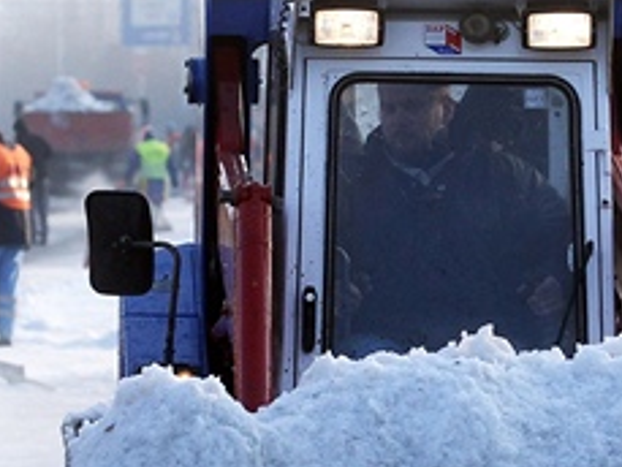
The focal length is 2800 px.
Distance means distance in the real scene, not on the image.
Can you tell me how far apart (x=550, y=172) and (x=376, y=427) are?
1.73 meters

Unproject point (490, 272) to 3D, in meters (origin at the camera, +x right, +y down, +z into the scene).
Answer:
(0.50, 0.11, 7.84)

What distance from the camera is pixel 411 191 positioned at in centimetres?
787

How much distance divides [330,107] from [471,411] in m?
1.76

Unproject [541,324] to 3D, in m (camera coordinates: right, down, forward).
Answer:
(0.65, 0.26, 7.84)

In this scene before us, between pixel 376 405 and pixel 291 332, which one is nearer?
pixel 376 405

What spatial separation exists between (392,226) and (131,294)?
2.46 ft

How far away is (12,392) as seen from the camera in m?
18.4

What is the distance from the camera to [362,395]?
254 inches

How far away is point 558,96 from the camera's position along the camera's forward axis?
7965 millimetres

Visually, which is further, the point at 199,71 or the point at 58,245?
the point at 58,245

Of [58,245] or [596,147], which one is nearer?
[596,147]

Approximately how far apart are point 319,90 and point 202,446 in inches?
74.0

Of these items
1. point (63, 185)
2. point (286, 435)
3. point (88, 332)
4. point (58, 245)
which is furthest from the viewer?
point (63, 185)

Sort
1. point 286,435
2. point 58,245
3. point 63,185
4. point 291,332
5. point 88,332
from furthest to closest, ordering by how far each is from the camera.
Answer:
1. point 63,185
2. point 58,245
3. point 88,332
4. point 291,332
5. point 286,435

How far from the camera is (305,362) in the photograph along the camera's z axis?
25.2 ft

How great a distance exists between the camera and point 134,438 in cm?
638

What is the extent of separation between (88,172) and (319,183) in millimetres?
56639

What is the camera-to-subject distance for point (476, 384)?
21.2ft

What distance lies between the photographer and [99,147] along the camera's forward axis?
6350cm

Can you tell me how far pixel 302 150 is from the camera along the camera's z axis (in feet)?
25.9

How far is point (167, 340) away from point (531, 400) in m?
1.73

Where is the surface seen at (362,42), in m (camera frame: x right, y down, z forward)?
(0.15, -0.54, 7.93)
